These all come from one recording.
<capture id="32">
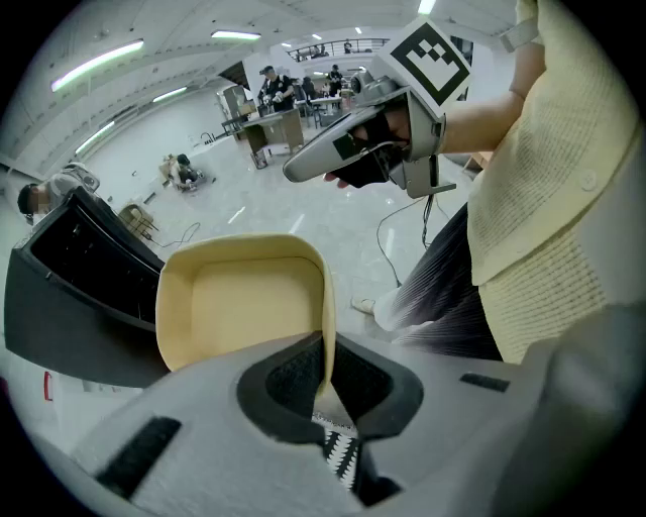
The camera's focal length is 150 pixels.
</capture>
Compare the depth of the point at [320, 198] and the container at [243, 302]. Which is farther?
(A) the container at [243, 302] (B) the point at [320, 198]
B
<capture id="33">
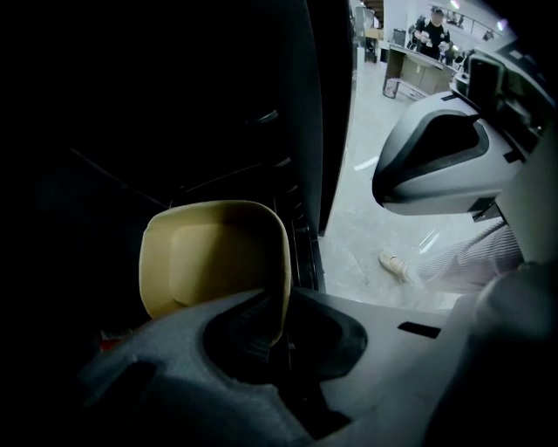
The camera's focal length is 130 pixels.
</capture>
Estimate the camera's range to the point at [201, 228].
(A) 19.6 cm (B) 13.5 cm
B
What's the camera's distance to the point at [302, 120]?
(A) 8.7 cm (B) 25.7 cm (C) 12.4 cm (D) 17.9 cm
C
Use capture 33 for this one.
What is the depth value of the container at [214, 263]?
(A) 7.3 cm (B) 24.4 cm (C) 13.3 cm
C
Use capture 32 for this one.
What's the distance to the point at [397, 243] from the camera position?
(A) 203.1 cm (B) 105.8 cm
B
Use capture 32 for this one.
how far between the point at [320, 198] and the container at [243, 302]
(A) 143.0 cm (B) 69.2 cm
A
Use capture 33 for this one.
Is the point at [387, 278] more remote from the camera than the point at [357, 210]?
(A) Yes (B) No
B
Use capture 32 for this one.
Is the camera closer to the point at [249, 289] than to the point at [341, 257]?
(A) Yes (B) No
A
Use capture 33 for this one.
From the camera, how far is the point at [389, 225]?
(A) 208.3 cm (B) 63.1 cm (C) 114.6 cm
B
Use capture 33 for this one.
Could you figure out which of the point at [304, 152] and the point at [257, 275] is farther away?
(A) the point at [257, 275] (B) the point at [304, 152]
B
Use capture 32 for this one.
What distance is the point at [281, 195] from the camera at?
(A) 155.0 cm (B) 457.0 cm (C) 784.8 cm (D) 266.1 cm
A
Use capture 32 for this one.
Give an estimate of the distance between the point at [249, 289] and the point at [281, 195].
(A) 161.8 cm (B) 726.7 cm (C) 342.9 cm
A
